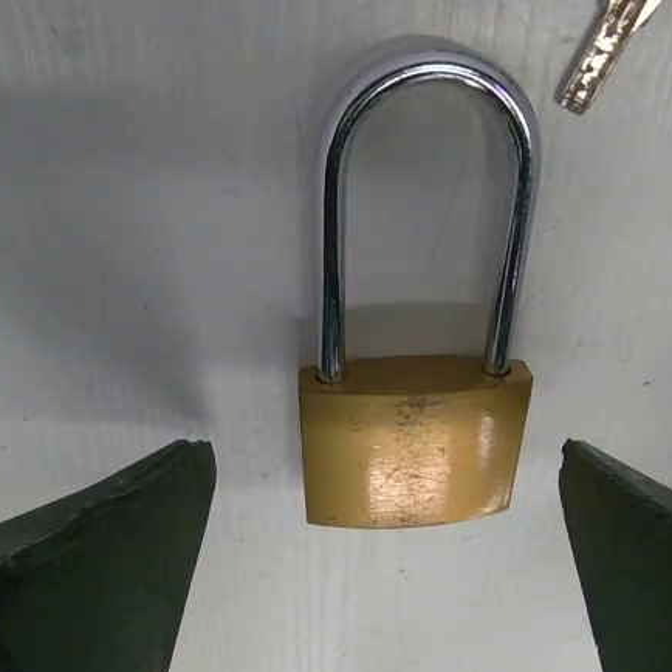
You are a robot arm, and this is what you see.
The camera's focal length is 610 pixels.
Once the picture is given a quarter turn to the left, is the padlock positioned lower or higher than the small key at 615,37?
lower
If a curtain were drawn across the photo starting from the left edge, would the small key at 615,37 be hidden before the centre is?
no
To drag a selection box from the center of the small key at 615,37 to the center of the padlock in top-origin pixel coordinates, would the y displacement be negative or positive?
positive
